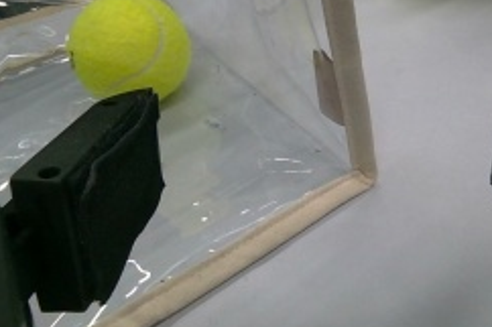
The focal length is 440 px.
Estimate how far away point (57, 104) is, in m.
0.28
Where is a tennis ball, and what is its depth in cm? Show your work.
Position in the image: (127, 43)
Edge pixels: (68, 42), (189, 46)
Size in the image = sqrt((189 - 68)**2 + (46 - 42)**2) = 121 px
Actual size ~ 6.3 cm
Distance from the camera = focal length * actual size / size in the image = 440 * 6.3 / 121 = 22.9 cm
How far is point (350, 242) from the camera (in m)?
0.17
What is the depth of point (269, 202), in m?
0.20
